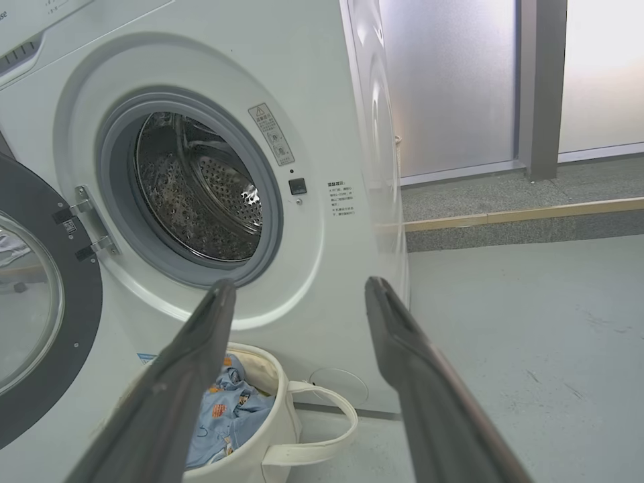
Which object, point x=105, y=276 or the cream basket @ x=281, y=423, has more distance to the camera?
Point x=105, y=276
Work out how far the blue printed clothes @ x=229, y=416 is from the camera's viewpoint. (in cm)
About 45.4 cm
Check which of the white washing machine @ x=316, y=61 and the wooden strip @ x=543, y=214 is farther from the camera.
The wooden strip
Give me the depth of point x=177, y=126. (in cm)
About 72.7 cm
